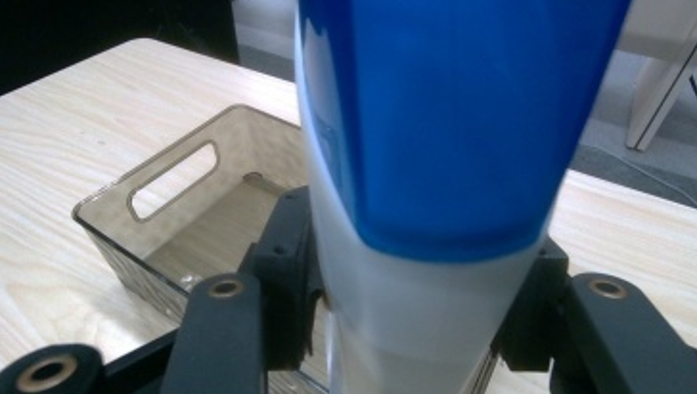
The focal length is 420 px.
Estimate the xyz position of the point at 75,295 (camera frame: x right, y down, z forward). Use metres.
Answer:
(-0.202, 0.073, 0.309)

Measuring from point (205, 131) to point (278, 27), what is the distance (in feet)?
6.348

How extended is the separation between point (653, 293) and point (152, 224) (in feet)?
1.253

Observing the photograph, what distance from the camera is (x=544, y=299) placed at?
0.251 feet

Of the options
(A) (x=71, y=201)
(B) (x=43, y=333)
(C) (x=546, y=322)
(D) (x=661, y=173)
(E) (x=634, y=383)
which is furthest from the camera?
(D) (x=661, y=173)

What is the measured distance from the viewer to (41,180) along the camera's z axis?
1.302ft

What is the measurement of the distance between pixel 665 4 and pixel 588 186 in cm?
110.9

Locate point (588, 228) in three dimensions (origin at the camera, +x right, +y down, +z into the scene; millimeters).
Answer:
(204, 27, 351)

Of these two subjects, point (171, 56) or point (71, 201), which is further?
point (171, 56)

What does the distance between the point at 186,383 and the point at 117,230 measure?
0.942ft

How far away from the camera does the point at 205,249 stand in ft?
1.103

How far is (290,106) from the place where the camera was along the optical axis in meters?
0.484

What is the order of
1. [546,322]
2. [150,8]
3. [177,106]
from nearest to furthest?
1. [546,322]
2. [177,106]
3. [150,8]

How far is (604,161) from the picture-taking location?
1339 mm

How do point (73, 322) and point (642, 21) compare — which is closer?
point (73, 322)

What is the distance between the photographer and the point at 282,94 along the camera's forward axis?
50.2 centimetres

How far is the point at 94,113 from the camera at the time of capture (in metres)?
0.478

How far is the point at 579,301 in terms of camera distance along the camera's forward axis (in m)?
0.067

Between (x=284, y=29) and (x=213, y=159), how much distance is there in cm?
182.5

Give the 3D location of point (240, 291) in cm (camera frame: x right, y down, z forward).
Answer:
(-1.8, 1.5, 6.8)

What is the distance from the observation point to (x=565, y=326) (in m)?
0.072

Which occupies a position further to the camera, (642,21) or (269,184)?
(642,21)
